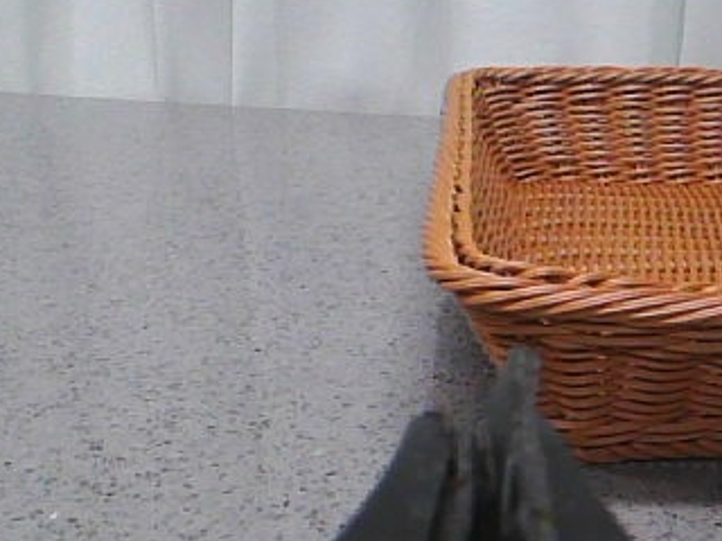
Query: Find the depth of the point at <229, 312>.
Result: ~44.6 cm
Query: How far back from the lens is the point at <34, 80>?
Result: ~83.4 cm
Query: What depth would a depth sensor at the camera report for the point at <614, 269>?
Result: ~45.9 cm
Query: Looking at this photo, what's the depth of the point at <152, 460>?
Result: ~33.8 cm
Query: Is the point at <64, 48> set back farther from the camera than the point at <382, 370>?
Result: Yes
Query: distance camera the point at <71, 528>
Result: ~30.5 cm
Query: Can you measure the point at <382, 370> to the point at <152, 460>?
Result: ~9.0 cm
